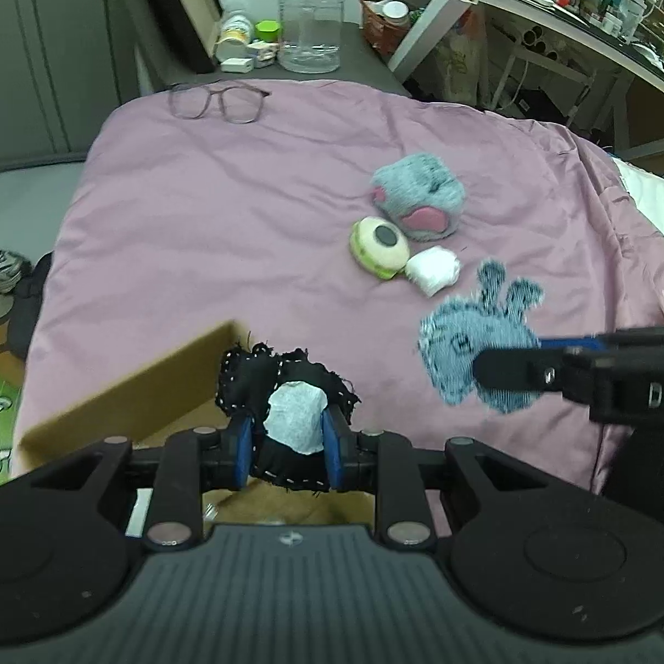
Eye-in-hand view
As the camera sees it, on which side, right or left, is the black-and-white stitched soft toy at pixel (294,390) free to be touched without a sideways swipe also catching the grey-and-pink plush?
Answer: left
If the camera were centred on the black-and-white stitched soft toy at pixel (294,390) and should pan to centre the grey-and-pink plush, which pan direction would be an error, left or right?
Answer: left
